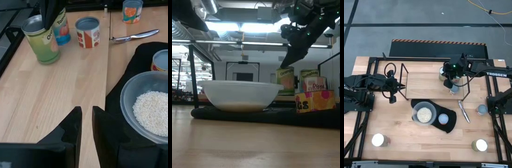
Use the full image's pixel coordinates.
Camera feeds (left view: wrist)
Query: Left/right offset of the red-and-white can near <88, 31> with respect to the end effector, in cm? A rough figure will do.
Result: right: 3 cm
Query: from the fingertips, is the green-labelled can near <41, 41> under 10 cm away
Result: no
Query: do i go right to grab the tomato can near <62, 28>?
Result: no
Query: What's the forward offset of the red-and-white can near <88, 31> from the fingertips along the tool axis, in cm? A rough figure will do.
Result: 31 cm
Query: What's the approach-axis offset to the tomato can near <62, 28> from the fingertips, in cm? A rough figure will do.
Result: 35 cm
